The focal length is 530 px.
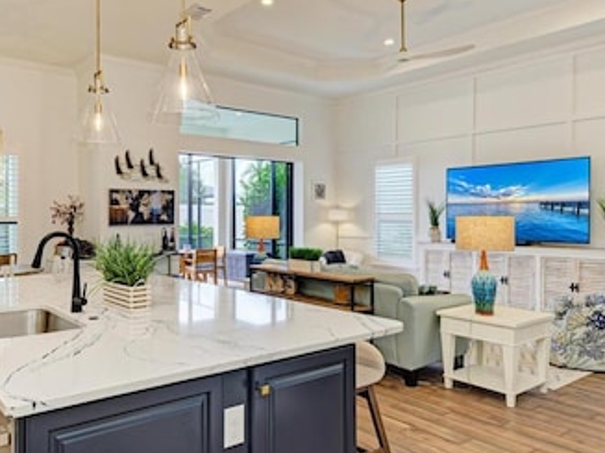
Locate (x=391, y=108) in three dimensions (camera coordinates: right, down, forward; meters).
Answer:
(1.43, -1.99, 9.05)

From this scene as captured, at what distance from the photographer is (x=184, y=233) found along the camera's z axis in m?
9.83

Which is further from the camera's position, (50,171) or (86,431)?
(50,171)

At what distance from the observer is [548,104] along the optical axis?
24.0 feet

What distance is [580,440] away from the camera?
3566 mm

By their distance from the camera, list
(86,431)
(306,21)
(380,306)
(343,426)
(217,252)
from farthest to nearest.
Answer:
1. (217,252)
2. (306,21)
3. (380,306)
4. (343,426)
5. (86,431)

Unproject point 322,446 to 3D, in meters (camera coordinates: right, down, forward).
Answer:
(0.06, 0.85, 2.10)

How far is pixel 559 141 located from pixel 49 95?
6.83 meters

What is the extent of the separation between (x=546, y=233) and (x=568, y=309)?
2166mm

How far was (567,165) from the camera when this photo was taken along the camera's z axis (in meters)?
7.02

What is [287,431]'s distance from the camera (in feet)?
6.44

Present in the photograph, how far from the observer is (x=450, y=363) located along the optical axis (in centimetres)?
447

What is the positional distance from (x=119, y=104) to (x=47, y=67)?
1.19 m

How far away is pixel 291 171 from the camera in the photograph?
31.4 ft

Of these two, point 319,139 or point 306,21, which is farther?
point 319,139

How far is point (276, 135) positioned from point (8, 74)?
4377 millimetres

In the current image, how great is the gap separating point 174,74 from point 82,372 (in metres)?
1.60

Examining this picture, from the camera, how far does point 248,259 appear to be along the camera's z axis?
10458 millimetres

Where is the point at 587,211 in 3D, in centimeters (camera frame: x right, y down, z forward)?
(338, -19, 690)

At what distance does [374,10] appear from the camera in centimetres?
618

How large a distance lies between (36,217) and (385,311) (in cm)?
500

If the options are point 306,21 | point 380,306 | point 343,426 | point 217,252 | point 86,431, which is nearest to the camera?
point 86,431

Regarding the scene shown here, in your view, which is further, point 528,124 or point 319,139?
point 319,139
